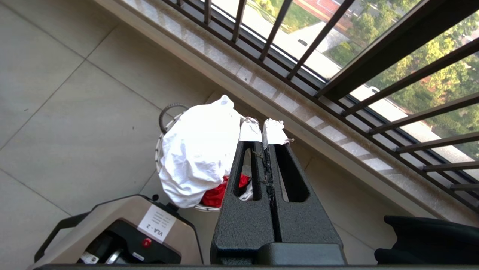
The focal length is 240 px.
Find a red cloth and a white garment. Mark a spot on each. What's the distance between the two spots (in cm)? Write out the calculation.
Red cloth: pixel (213, 196), depth ≈ 73.1 cm
White garment: pixel (200, 141), depth ≈ 72.5 cm
Offset across the image ≈ 17.2 cm
Depth offset = 73.1 - 72.5 = 0.6 cm
Distance = √(offset across the image² + depth offset²) = √(17.2² + 0.6²) = 17.2 cm
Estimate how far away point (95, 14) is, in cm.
103.9
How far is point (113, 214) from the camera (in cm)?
74.4
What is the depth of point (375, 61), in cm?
57.2
